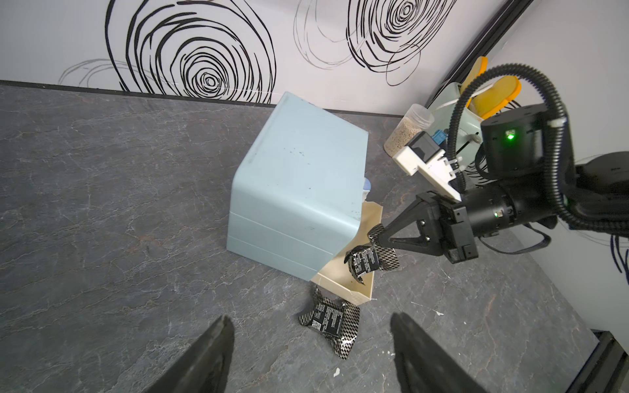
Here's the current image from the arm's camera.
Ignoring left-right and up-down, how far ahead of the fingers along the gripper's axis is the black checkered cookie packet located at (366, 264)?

6.6 in

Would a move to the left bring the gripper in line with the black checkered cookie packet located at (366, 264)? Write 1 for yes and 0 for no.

0

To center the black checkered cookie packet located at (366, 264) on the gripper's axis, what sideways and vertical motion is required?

2.9 in to the right; 4.8 in down

